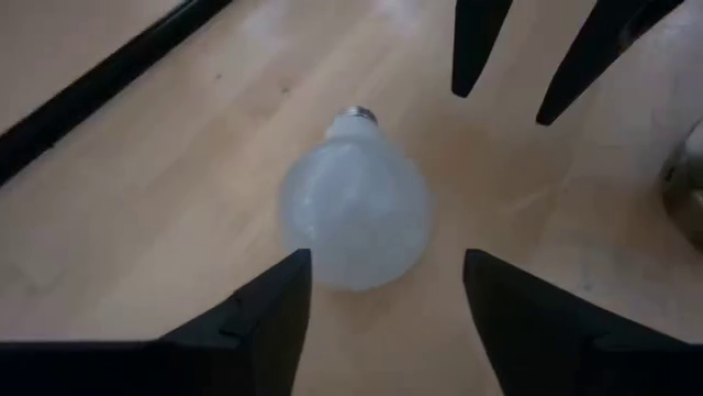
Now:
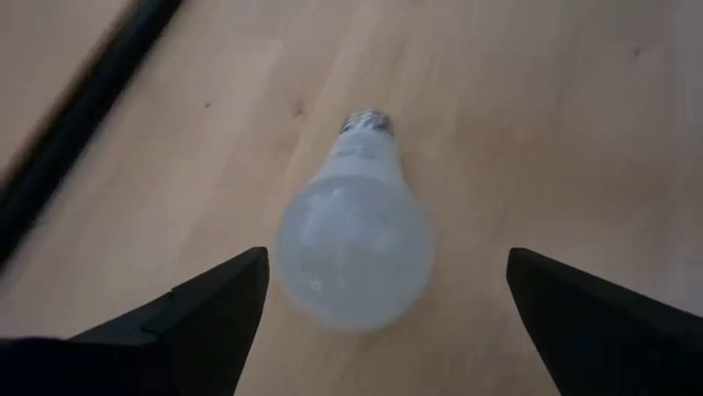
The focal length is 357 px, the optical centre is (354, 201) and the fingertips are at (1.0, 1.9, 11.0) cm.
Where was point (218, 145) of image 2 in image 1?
[213, 106]
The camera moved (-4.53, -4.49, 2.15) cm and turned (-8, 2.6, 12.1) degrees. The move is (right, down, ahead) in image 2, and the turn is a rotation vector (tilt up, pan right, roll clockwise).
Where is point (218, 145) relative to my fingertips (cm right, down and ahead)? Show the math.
Same point in image 1: (213, 106)
Lens distortion: small
With the camera's turn undone = (213, 106) rotated by (8, -2.6, -12.1) degrees = (164, 84)
Parallax in y = 84 − 145 = -61 px
Pixels from centre = 84 − 201 = -117 px
Depth = (focal length × move down − pixels from centre × move ahead) / parallax = (357 × (-4.49) − (-117) × 2.15) / (-61) = (-1602.93 − (-251.55)) / (-61) = -1351.38 / (-61) = 22.2 cm
Right of the camera = (x − centre x) × depth / focal length = (218 − 354) × 22.2 / 357 = -8.5 cm
Down from the camera = (y − centre y) × depth / focal length = (145 − 201) × 22.2 / 357 = -3.5 cm
Offset = (right, down, depth) − fingertips = (-8.5, -3.5, 22.2) − (1.0, 1.9, 11.0) = (-9.5, -5.4, 11.2) cm
Between the fingers? no
